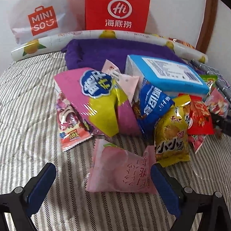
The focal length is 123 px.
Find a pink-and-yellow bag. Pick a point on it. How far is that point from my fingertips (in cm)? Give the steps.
Where the fingertips would meet: pixel (103, 162), depth ≈ 13.1 cm
Pink-and-yellow bag: pixel (99, 103), depth ≈ 11.2 cm
Ahead = object depth − fingertip depth = 11.2 − 13.1 = -1.9 cm
Right of the fingertips ≈ -0.3 cm
Down from the fingertips ≈ -5.9 cm
Distance = √(ahead² + right² + down²) = √((-1.9)² + (-0.3)² + (-5.9)²) = 6.2 cm
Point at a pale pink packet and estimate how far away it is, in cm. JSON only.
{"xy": [121, 171], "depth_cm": 11.1}
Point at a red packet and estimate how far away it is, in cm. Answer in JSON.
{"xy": [199, 115], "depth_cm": 13.0}
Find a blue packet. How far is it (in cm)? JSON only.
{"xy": [153, 107], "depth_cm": 12.4}
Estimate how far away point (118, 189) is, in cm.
11.0
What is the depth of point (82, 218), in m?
0.099
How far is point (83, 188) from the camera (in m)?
0.117
